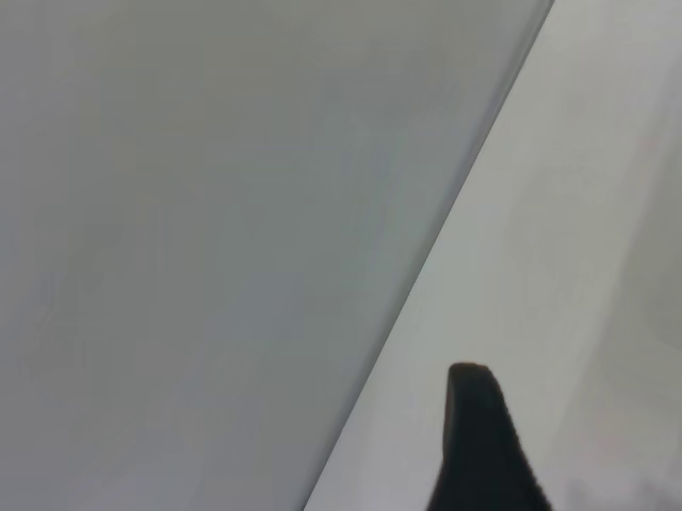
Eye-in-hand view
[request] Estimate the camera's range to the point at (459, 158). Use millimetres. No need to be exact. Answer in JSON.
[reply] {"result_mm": 596}
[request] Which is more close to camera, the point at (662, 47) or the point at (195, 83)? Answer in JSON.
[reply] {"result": "point at (195, 83)"}
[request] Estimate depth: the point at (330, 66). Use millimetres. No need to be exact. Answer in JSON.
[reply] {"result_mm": 463}
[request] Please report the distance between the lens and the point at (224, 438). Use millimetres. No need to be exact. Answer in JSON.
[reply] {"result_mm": 510}
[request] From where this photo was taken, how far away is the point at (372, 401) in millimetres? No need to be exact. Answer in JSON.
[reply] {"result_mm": 564}
